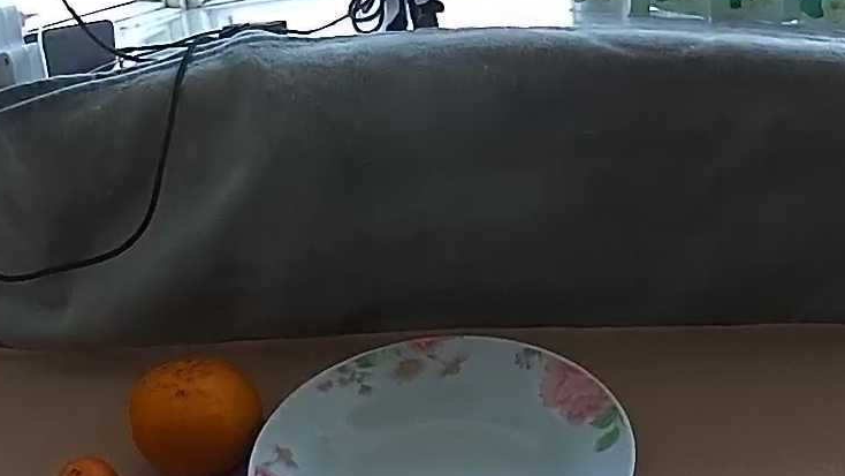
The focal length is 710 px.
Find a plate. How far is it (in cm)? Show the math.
Position in the image: (442, 465)
Opposite edges: (249, 469), (634, 469)
Apparent size = 634 − 249 = 385 px
Actual size ≈ 17.9 cm
Depth = focal length × actual size ÷ apparent size = 710 × 17.9 ÷ 385 = 33.0 cm
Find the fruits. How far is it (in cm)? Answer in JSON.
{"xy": [195, 418], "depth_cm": 33.3}
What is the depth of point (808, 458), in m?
0.337
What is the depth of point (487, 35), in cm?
35.2
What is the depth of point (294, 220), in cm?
38.2
